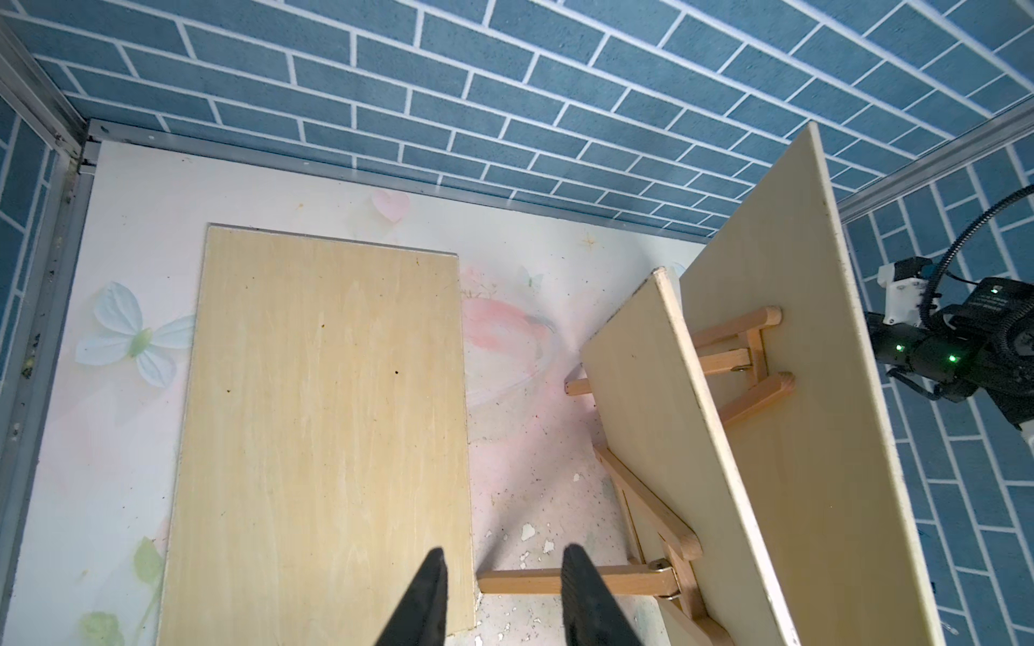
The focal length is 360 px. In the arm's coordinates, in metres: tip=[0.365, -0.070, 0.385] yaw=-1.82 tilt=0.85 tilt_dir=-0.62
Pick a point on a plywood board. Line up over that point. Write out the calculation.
Plywood board: at (325, 485)
Going straight down, the gripper lands at: (385, 486)
Offset right in the picture ≈ -0.065 m
Offset up in the picture ≈ 0.002 m
Picture right, in the arm's axes = (cos(yaw), sin(yaw)) = (cos(-1.82), sin(-1.82)) = (-0.247, -0.969)
Picture up, in the arm's axes = (-sin(yaw), cos(yaw)) = (0.969, -0.247)
Move = offset right * picture right + offset up * picture up = -0.065 * (-0.247, -0.969) + 0.002 * (0.969, -0.247) = (0.018, 0.062) m
Target = tip + move = (0.365, -0.070) + (0.018, 0.062) = (0.383, -0.008) m
Length of the move = sqrt(0.018^2 + 0.062^2) = 0.065 m
Lined up to begin with (within 0.02 m)? 0.065 >= 0.02, so no
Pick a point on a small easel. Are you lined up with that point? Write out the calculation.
Small easel: at (662, 580)
Going straight down, the gripper lands at: (385, 486)
Offset right in the picture ≈ 0.211 m
Offset up in the picture ≈ -0.066 m
Picture right, in the arm's axes = (cos(yaw), sin(yaw)) = (cos(-1.82), sin(-1.82)) = (-0.247, -0.969)
Picture up, in the arm's axes = (-sin(yaw), cos(yaw)) = (0.969, -0.247)
Move = offset right * picture right + offset up * picture up = 0.211 * (-0.247, -0.969) + (-0.066) * (0.969, -0.247) = (-0.116, -0.188) m
Target = tip + move = (0.365, -0.070) + (-0.116, -0.188) = (0.249, -0.258) m
Length of the move = sqrt((-0.116)^2 + (-0.188)^2) = 0.221 m
Lined up (within 0.02 m)? 0.221 >= 0.02, so no
